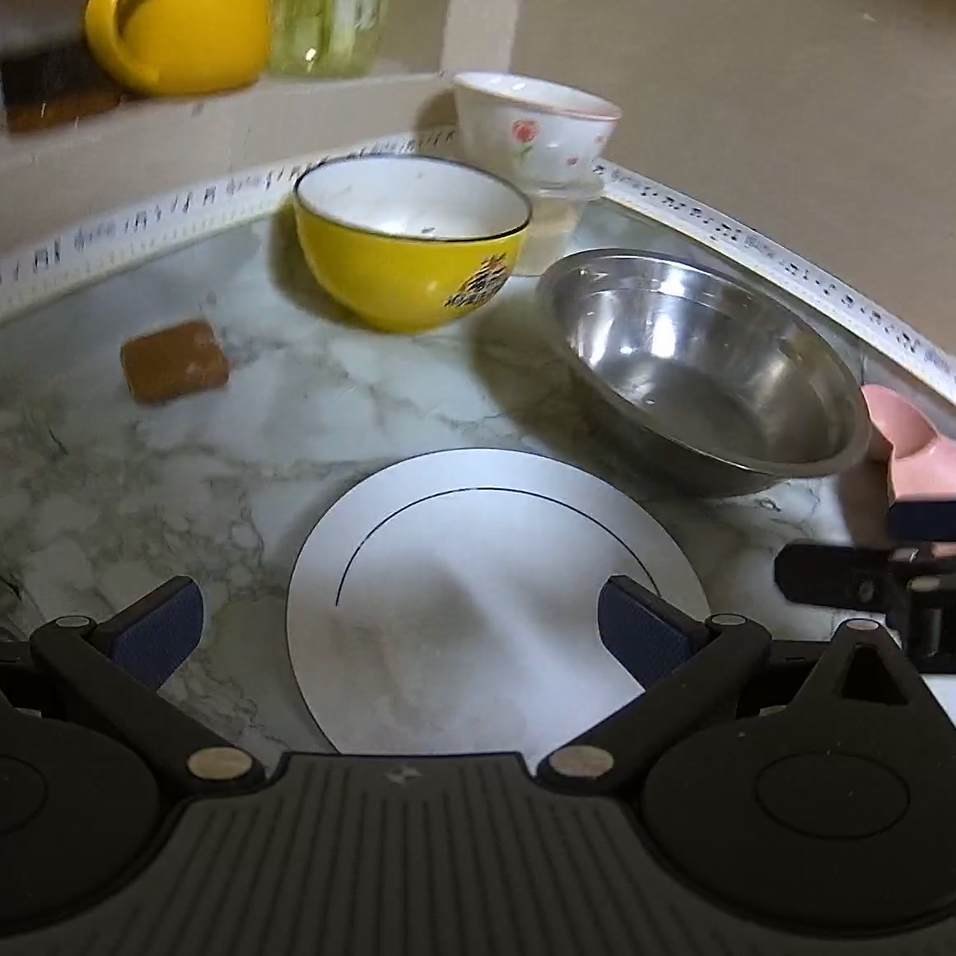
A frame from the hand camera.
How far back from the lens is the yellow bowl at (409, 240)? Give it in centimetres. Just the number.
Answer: 27.1
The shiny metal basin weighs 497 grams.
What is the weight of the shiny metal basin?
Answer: The shiny metal basin weighs 497 grams.
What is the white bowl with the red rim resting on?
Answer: It is resting on top of a small tub with pale contents.
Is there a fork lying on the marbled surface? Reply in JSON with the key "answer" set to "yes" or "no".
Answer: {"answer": "no"}
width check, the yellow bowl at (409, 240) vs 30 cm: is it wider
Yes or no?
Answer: no
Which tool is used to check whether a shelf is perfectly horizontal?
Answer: A spirit level
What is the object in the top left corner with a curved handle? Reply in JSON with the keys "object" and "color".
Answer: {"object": "mug", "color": "yellow"}
